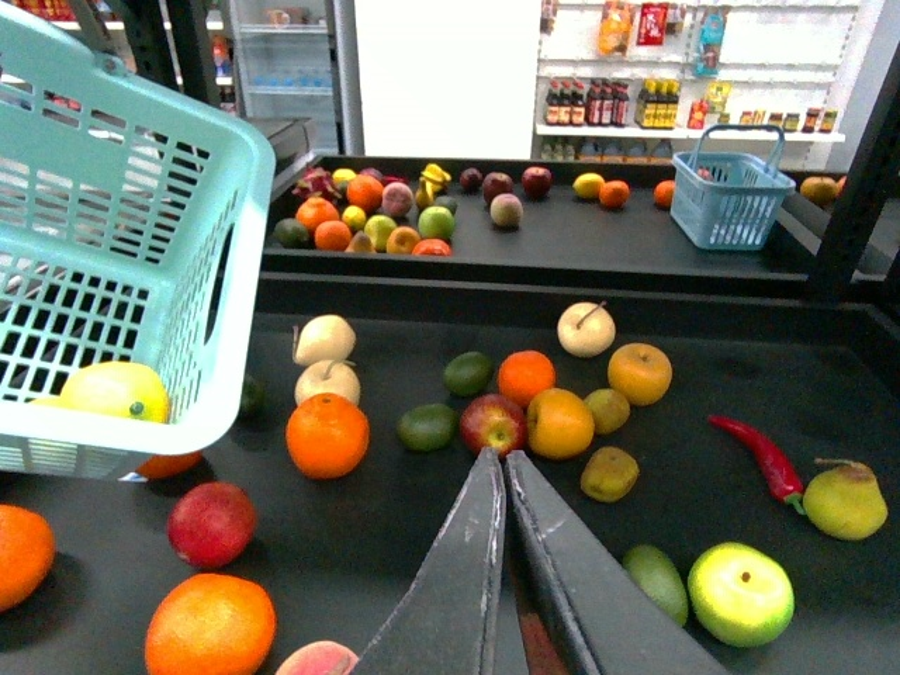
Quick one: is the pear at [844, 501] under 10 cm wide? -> yep
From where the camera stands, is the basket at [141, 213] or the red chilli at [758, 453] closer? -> Looks like the basket.
